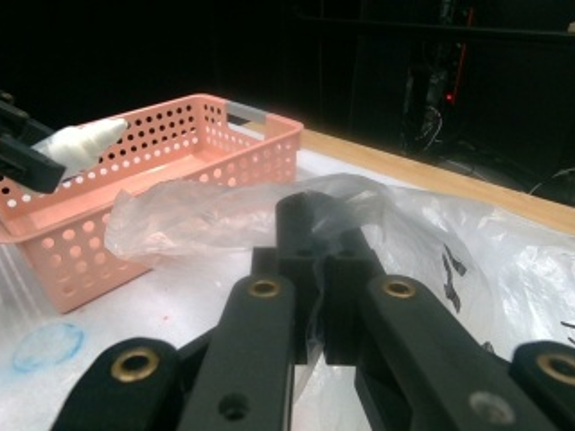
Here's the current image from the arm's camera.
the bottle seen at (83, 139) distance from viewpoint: 0.25 m
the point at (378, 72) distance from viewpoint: 1.49 m
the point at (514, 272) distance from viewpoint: 0.30 m
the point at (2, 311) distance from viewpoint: 0.31 m
